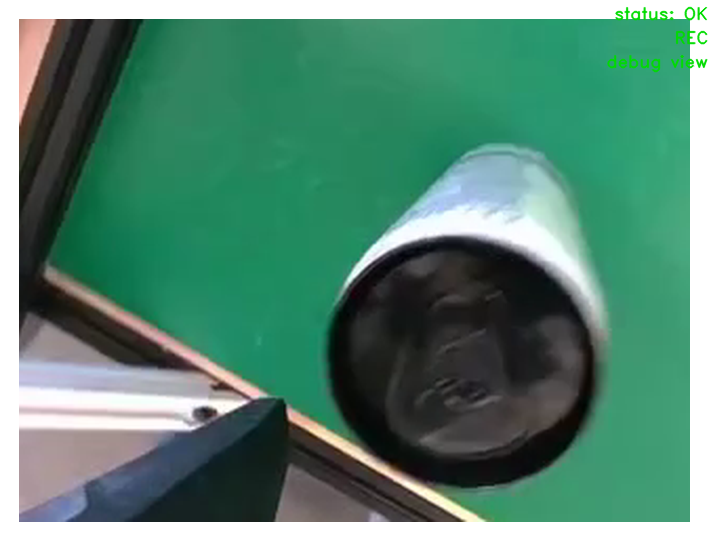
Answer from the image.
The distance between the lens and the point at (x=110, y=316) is 38.1 cm.
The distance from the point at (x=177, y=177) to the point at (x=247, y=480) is 27.9 cm.
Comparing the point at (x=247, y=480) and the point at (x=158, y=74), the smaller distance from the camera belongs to the point at (x=247, y=480).
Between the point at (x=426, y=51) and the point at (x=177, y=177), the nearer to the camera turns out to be the point at (x=426, y=51).
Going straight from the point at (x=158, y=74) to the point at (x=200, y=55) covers 2.3 cm.
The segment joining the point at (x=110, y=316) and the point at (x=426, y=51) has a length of 21.2 cm.
